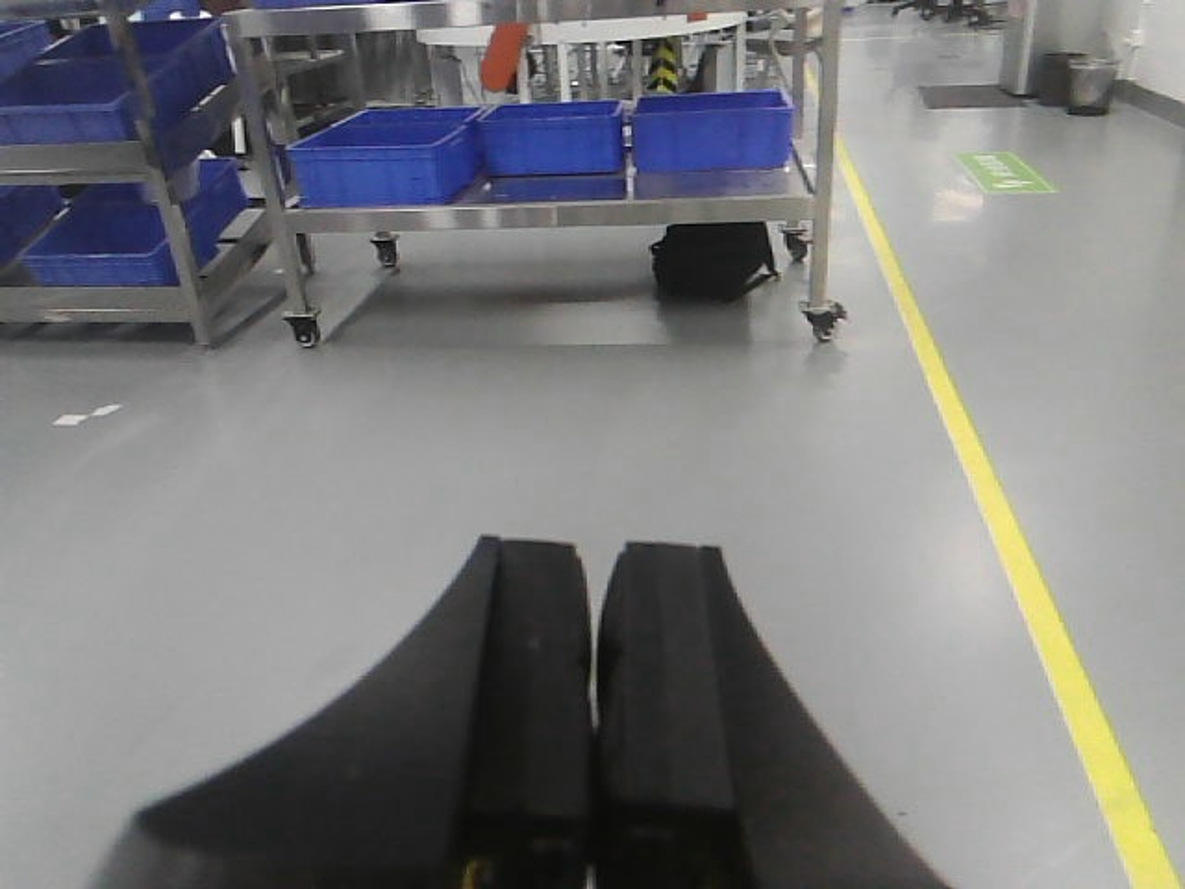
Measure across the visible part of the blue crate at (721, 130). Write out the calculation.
Physical size: about 42.8 cm
Edges: (635, 134), (792, 128)
Size in pixels = sqrt((792 - 635)^2 + (134 - 128)^2) = 157 px
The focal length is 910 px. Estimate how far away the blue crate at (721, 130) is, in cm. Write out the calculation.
Distance from the camera = focal length * physical size / size in pixels = 910 * 42.8 / 157 = 248.1 cm
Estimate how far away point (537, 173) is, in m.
2.677
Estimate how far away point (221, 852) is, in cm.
6.0
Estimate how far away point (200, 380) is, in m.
2.392
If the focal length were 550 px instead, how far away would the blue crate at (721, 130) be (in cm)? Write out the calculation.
Distance from the camera = focal length * physical size / size in pixels = 550 * 42.8 / 157 = 149.9 cm
